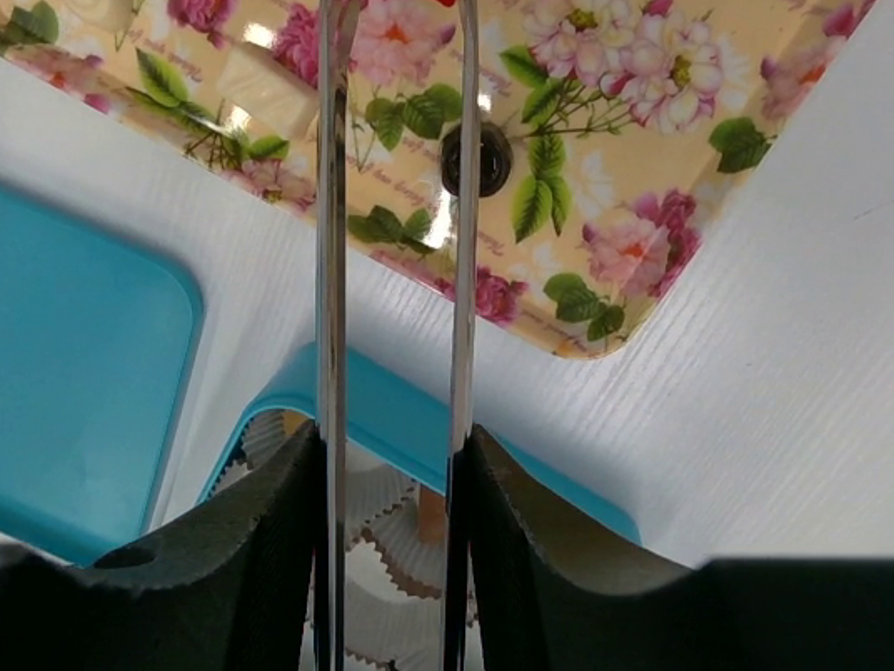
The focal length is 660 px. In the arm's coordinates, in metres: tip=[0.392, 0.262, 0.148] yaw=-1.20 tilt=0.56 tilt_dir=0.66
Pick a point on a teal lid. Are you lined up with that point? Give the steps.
Teal lid: pixel (32, 338)
Where the gripper would land: (447, 304)
Gap right in the image ≈ -0.203 m
Gap up in the image ≈ -0.033 m
Image right, in the arm's axes = (cos(yaw), sin(yaw)) = (cos(-1.20), sin(-1.20)) = (0.362, -0.932)
Image up, in the arm's axes = (-sin(yaw), cos(yaw)) = (0.932, 0.362)
Move = gap right · image right + gap up · image up = -0.203 · (0.362, -0.932) + (-0.033) · (0.932, 0.362) = (-0.104, 0.177) m
Target = tip + move = (0.392, 0.262) + (-0.104, 0.177) = (0.288, 0.439) m
Length of the move = √((-0.104)² + 0.177²) = 0.205 m
Lined up (within 0.02 m)? 0.205 ≥ 0.02, so no
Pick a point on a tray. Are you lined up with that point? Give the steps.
Tray: pixel (647, 75)
Where the gripper would land: (447, 304)
Gap right in the image ≈ 0.067 m
Gap up in the image ≈ 0.083 m
Image right, in the arm's axes = (cos(yaw), sin(yaw)) = (cos(-1.20), sin(-1.20)) = (0.362, -0.932)
Image up, in the arm's axes = (-sin(yaw), cos(yaw)) = (0.932, 0.362)
Move = gap right · image right + gap up · image up = 0.067 · (0.362, -0.932) + 0.083 · (0.932, 0.362) = (0.102, -0.032) m
Target = tip + move = (0.392, 0.262) + (0.102, -0.032) = (0.494, 0.230) m
Length of the move = √(0.102² + (-0.032)²) = 0.107 m
Lined up (within 0.02 m)? 0.107 ≥ 0.02, so no
